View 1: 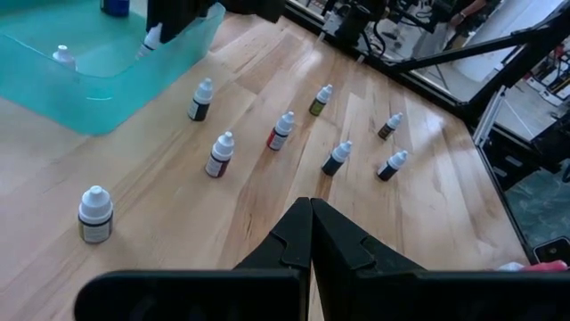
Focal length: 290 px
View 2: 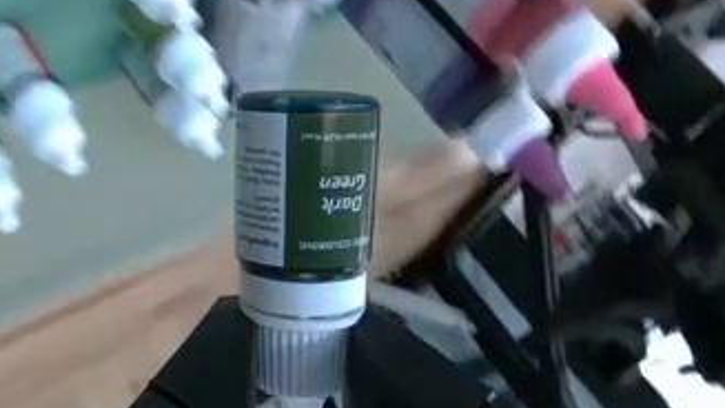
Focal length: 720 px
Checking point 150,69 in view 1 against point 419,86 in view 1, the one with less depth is point 150,69 in view 1.
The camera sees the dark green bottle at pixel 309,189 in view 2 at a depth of 9 cm.
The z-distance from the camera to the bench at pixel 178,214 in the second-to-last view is 23 cm.
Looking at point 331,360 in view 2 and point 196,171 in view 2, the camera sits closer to point 331,360 in view 2.
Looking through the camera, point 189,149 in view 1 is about 28 cm away.
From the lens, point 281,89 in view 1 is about 44 cm away.
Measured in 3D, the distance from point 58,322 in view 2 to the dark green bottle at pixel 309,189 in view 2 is 35 cm.
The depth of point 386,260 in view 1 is 6 cm.
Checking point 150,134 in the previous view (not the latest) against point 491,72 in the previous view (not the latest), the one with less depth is point 150,134 in the previous view (not the latest).
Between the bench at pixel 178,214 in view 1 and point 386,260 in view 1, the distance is 20 cm.
